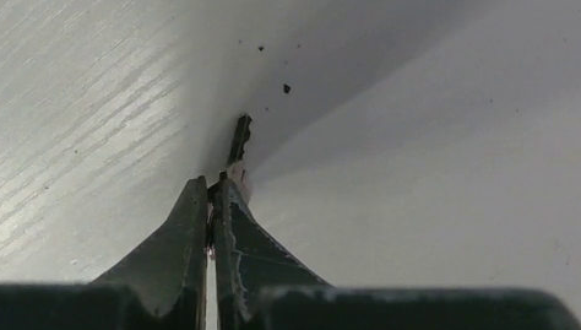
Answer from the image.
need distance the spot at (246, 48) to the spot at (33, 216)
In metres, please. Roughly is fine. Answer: 0.09 m
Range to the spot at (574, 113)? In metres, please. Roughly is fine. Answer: 0.15 m
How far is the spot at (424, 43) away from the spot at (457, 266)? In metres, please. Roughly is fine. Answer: 0.07 m
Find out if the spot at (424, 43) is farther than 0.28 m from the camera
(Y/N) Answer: N
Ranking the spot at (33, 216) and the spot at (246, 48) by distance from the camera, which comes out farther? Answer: the spot at (33, 216)
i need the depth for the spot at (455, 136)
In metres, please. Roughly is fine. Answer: 0.15 m
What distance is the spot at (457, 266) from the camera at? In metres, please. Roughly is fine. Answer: 0.17 m
